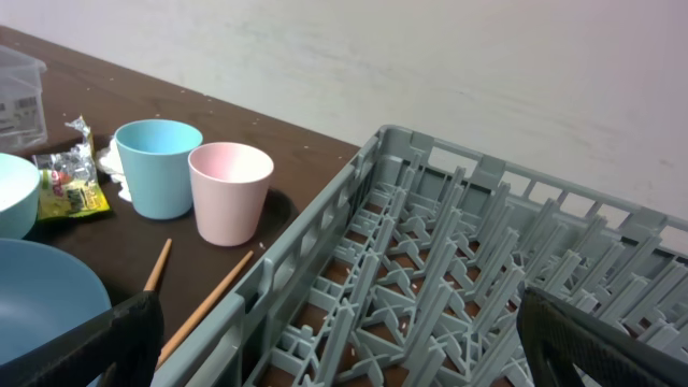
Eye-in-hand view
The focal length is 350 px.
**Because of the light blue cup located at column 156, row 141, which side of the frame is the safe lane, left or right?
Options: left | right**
right

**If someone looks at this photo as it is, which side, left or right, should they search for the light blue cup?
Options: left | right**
left

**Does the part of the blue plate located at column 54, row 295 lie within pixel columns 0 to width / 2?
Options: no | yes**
yes

